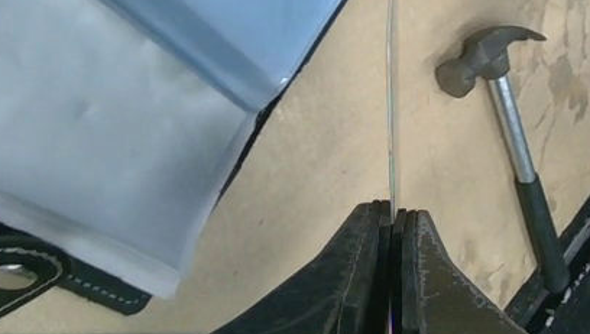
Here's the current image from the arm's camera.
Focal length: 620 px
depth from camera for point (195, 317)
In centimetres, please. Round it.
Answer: Approximately 23 centimetres
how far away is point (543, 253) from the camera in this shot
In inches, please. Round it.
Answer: Approximately 13 inches
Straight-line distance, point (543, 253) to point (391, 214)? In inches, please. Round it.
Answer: Approximately 9 inches
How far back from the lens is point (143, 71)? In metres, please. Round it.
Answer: Approximately 0.19 metres
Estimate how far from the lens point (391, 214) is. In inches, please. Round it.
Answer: Approximately 5 inches
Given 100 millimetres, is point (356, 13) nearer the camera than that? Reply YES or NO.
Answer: NO
